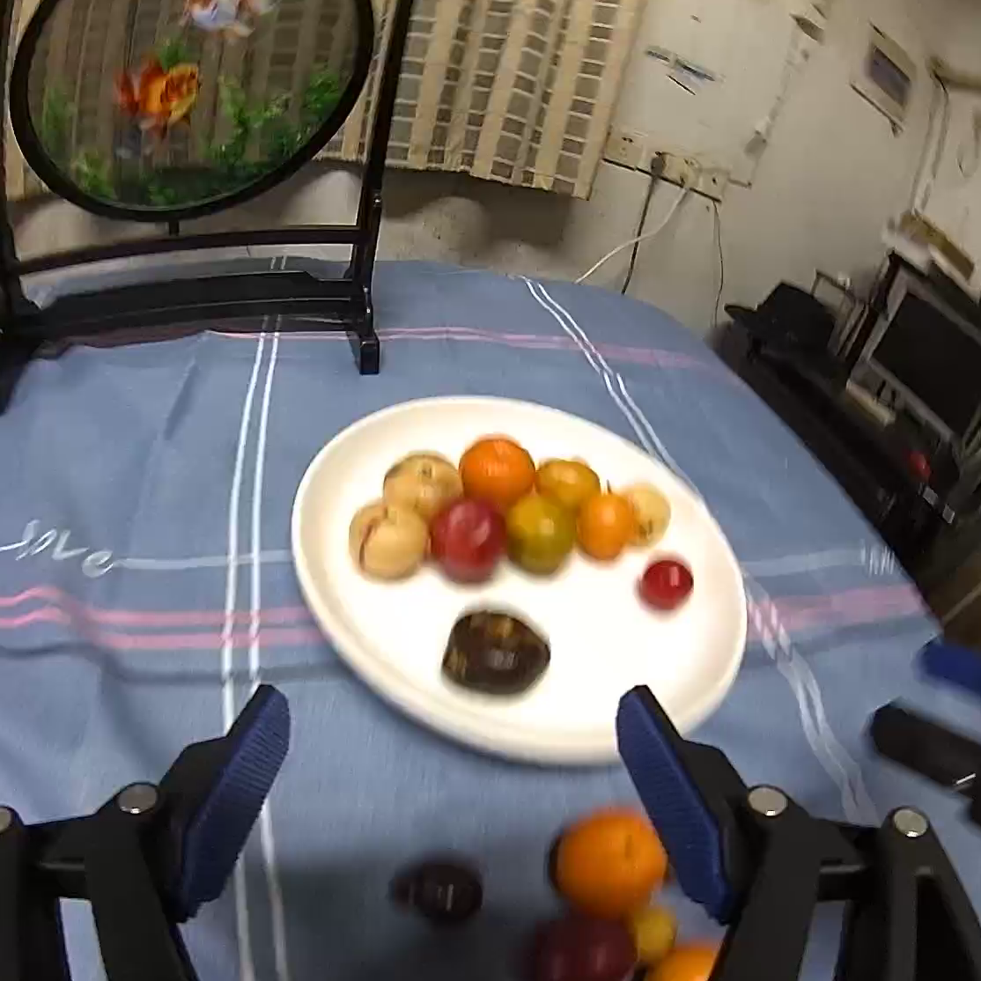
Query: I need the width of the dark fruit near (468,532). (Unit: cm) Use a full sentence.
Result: The dark fruit near (468,532) is roughly 3.8 cm across.
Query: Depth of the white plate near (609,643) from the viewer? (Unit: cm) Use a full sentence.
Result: The white plate near (609,643) has a depth from the camera of 27.8 cm.
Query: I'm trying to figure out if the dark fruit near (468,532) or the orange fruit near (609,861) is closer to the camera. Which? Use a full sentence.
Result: In the depth comparison of the dark fruit near (468,532) and the orange fruit near (609,861), the closer one is the orange fruit.
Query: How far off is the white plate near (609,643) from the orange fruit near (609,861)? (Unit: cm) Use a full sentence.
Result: The segment joining the orange fruit near (609,861) and the white plate near (609,643) has a length of 12.8 cm.
